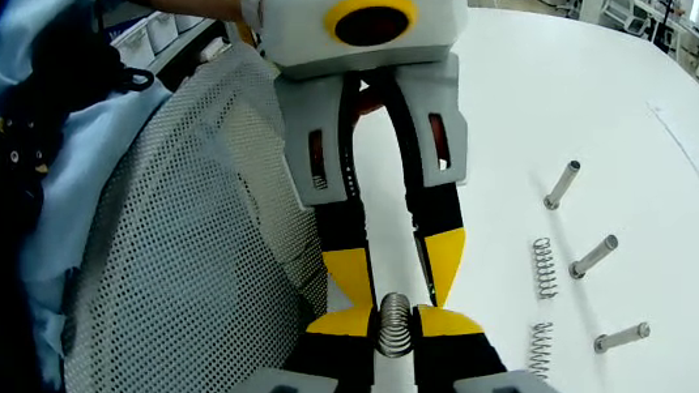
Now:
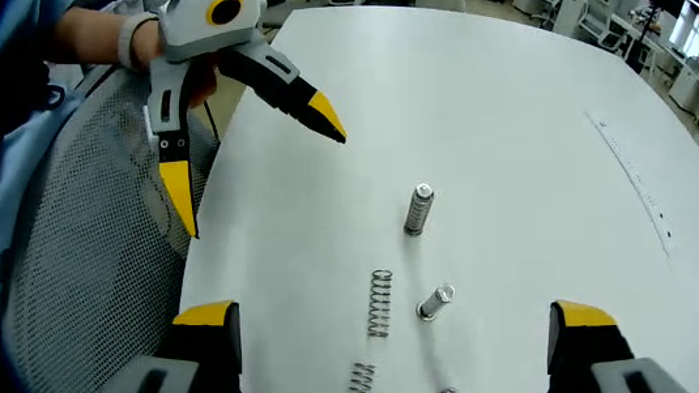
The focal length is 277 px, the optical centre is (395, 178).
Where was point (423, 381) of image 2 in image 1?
[583, 333]
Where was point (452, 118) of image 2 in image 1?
[548, 108]
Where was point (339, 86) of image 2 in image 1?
hidden
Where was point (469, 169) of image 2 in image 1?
[575, 151]
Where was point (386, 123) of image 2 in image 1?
[497, 113]
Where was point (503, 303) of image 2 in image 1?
[625, 258]
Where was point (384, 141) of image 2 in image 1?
[503, 130]
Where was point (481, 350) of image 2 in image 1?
[617, 298]
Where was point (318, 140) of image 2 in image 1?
hidden
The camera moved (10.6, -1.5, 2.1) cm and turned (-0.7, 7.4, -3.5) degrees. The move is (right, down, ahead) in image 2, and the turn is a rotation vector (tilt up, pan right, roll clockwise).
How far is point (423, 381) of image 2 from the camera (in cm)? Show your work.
In image 1: (583, 333)
Lens distortion: too large to triangulate
Depth by eye ≈ 16.4 cm
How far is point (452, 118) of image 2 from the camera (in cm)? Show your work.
In image 1: (548, 108)
Lens distortion: too large to triangulate
Depth by eye ≈ 35.2 cm
